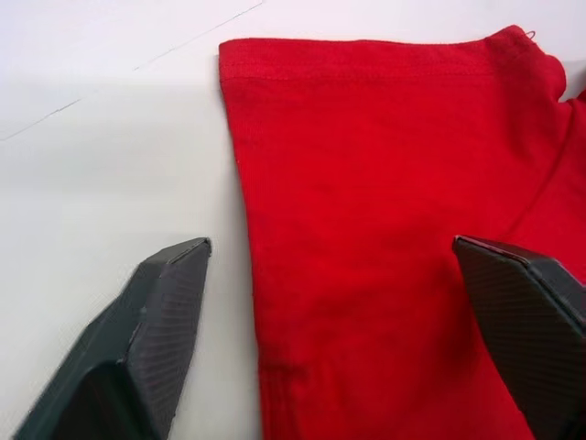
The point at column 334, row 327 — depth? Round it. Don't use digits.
three inches
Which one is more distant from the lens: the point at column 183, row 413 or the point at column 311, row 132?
the point at column 311, row 132
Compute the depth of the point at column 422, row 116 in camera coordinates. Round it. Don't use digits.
five inches
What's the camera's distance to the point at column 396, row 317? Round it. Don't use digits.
three inches
